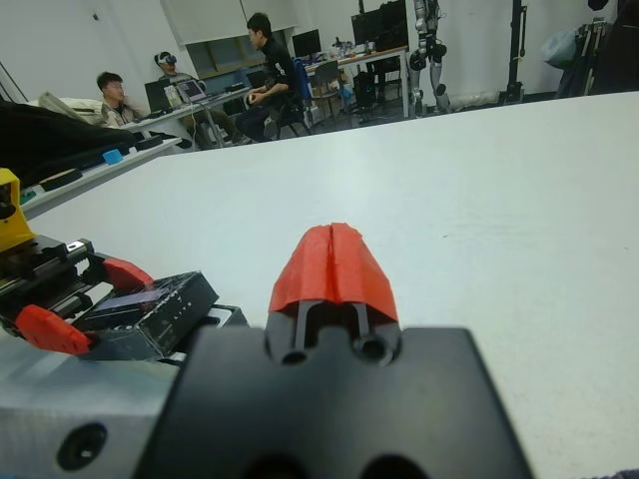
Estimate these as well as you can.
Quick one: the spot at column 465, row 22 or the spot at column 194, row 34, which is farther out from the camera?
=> The spot at column 194, row 34
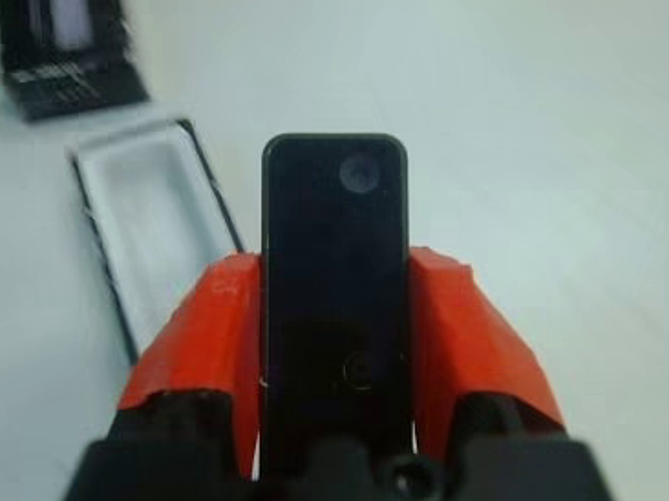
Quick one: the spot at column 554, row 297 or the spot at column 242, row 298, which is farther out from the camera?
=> The spot at column 554, row 297
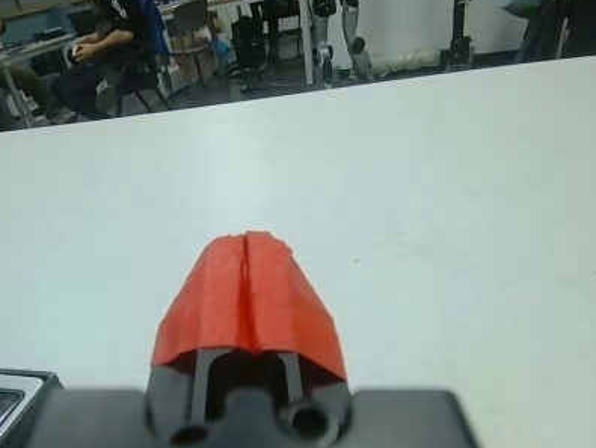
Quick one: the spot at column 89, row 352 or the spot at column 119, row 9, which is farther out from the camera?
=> The spot at column 119, row 9
